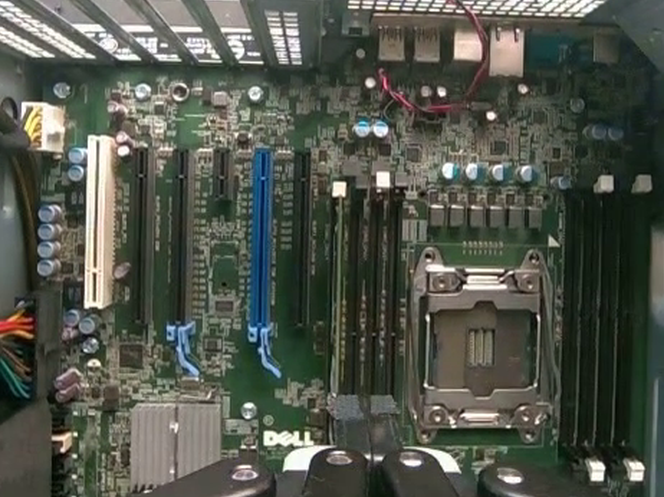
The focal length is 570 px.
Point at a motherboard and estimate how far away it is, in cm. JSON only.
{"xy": [289, 256], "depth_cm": 29.8}
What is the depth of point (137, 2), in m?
0.202
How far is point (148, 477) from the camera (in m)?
0.287
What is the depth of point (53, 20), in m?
0.224
